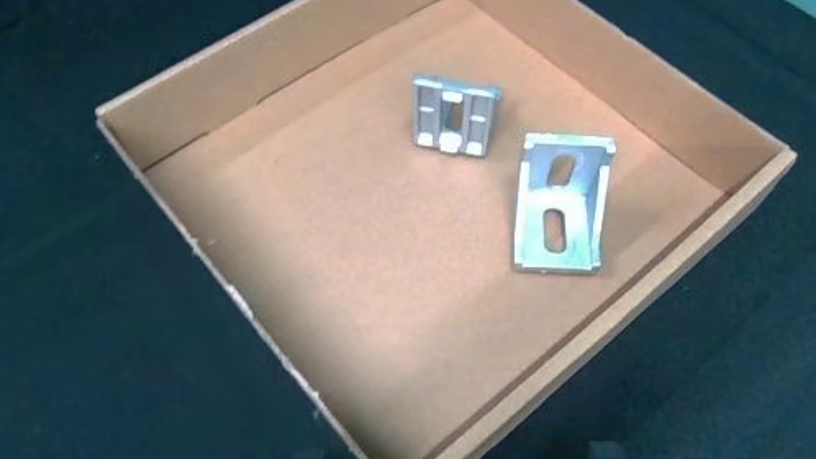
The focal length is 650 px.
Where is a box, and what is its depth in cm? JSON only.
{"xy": [361, 245], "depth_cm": 27.6}
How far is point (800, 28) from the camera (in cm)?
33.8
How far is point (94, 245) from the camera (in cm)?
28.0
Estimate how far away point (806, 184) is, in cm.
29.2
